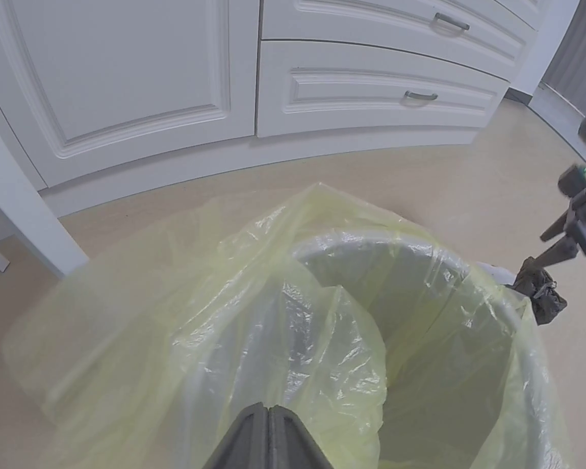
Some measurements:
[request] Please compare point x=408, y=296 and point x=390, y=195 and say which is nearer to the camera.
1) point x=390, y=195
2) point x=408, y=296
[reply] 2) point x=408, y=296
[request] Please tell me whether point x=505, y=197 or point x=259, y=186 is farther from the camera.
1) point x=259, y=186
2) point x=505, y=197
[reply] 2) point x=505, y=197
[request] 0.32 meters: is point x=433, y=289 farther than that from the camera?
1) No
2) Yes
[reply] 1) No
